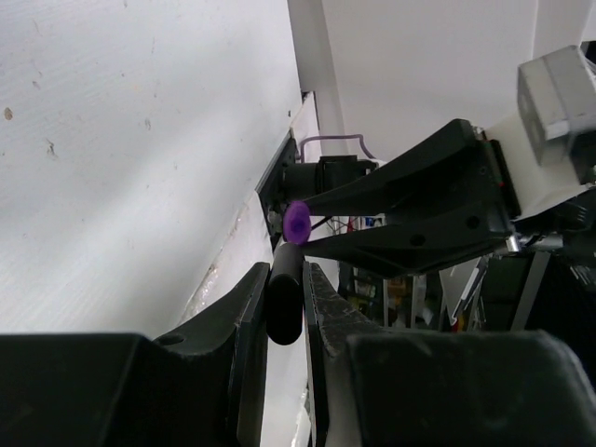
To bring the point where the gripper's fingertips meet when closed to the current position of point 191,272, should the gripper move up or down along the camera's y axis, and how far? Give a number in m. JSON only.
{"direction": "down", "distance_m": 0.026}

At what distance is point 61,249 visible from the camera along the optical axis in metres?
0.213

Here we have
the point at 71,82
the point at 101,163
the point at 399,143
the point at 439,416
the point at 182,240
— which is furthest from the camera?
the point at 399,143

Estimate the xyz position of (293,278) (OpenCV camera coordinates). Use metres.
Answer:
(-0.002, 0.016, 0.119)

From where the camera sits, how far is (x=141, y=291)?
0.921 feet

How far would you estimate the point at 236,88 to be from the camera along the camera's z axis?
0.437m

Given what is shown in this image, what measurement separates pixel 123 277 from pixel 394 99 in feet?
2.377

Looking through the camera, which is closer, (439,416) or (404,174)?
(439,416)

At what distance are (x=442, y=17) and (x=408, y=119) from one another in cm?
21.3

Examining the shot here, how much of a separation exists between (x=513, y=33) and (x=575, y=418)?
0.904 meters

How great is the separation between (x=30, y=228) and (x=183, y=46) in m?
0.218

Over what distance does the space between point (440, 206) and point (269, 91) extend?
15.61 inches

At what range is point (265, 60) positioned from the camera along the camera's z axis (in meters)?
0.530

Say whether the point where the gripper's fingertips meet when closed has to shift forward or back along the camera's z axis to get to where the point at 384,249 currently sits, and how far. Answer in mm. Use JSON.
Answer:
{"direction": "forward", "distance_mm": 78}

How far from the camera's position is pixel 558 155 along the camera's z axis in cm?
16.8

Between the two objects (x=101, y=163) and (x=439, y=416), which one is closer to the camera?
(x=439, y=416)

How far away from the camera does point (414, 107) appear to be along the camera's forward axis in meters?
0.824

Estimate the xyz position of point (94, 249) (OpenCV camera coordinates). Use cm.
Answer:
(-13.5, 1.3, 23.6)

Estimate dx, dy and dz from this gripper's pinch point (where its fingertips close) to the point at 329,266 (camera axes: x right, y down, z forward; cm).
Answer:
(8.6, 9.1, 88.2)

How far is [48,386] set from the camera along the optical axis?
0.032 m

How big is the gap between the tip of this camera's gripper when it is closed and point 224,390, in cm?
9.1

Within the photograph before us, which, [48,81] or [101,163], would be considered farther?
[101,163]

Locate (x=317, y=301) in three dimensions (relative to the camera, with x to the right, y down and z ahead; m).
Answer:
(0.004, 0.020, 0.099)

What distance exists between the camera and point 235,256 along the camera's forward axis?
43.7 centimetres

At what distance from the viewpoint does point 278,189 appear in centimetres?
57.1

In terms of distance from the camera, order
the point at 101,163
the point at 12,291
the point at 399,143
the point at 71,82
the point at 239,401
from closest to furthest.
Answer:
the point at 239,401
the point at 12,291
the point at 71,82
the point at 101,163
the point at 399,143

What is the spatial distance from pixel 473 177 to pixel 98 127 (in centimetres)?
23.7
